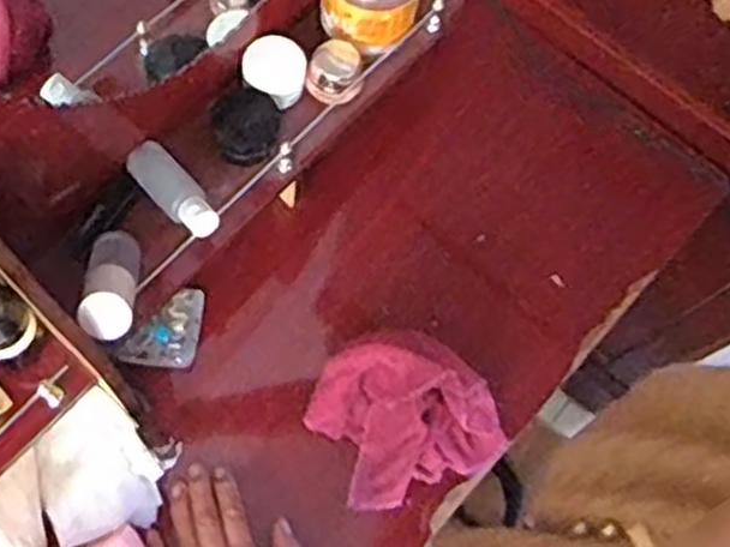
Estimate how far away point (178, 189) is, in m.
0.68
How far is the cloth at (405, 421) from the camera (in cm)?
76.1
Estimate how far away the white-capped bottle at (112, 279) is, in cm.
65.3
